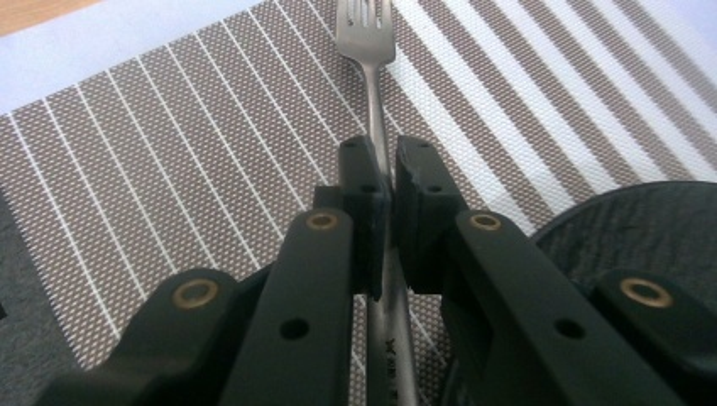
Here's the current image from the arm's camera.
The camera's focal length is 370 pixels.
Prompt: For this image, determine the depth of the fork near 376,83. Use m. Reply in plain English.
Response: Around 0.143 m.

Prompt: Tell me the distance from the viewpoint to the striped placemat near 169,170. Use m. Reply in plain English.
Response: Approximately 0.139 m.

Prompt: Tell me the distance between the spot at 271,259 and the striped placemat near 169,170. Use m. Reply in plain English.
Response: My estimate is 0.052 m.

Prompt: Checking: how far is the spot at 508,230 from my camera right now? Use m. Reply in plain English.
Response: 0.077 m.

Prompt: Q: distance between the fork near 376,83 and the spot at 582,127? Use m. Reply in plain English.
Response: Close to 0.096 m.

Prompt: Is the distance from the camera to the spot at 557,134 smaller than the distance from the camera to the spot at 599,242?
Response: No.

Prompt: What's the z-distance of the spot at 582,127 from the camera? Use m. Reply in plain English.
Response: 0.163 m from the camera.

